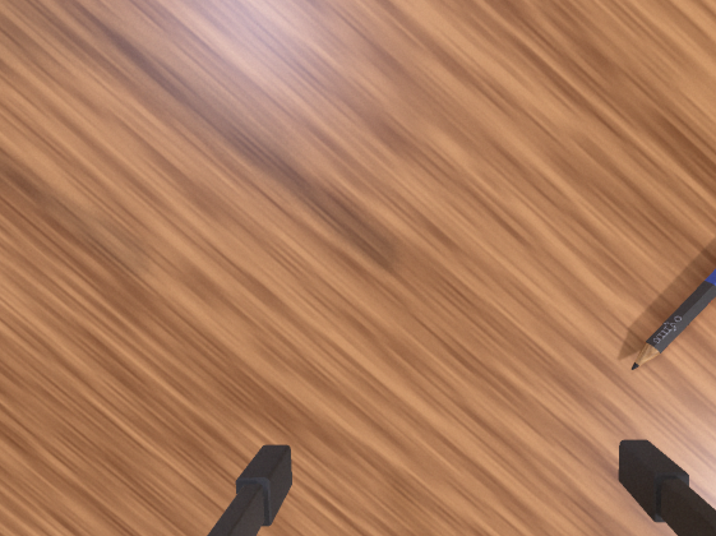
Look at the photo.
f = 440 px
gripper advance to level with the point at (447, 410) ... 76 mm.
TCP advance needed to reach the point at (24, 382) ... 78 mm.
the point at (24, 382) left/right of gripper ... Left.
